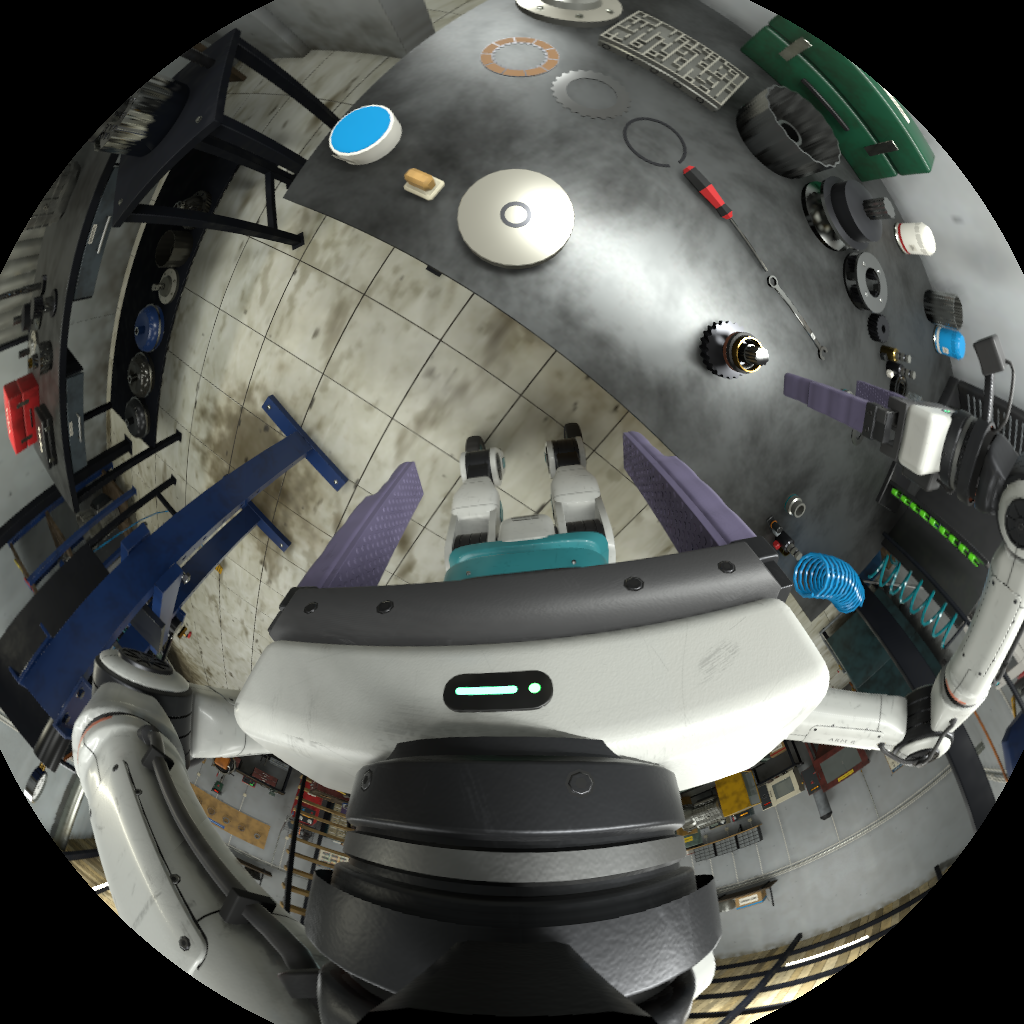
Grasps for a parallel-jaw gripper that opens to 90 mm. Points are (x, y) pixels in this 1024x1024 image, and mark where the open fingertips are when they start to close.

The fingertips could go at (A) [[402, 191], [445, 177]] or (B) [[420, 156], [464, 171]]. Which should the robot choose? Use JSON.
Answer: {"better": "A", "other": "misses"}

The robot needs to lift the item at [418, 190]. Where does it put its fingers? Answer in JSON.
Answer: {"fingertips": [[399, 180], [447, 193]]}

